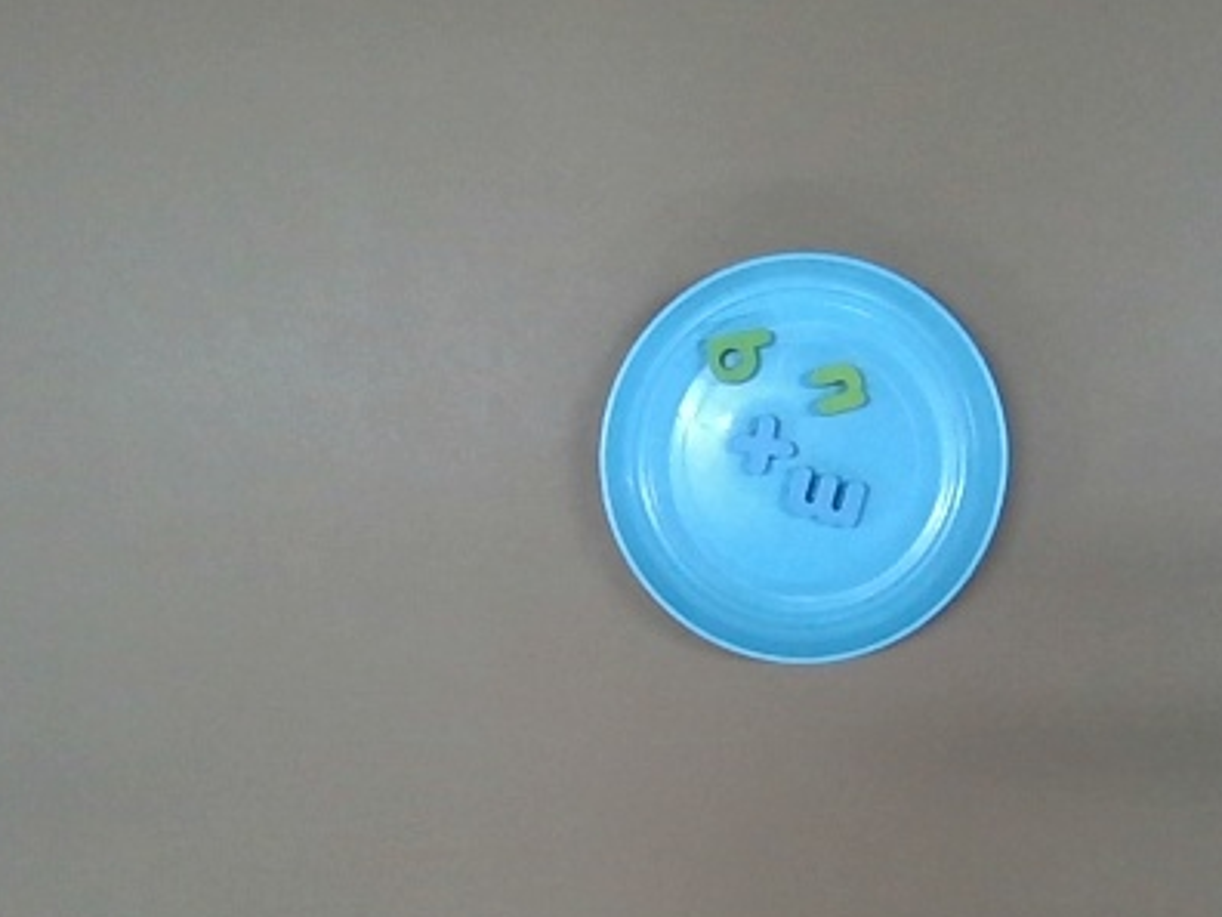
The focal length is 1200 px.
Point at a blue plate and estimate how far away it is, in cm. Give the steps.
Location: (810, 458)
Edges: (597, 458), (1010, 458)
Apparent span = 1010 - 597 = 413 px
Actual span ≈ 20.3 cm
Depth = focal length × actual span / apparent span = 1200 × 20.3 / 413 = 59.0 cm
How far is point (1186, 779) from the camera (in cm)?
63.2
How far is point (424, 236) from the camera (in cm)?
59.5
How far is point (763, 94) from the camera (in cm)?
58.1
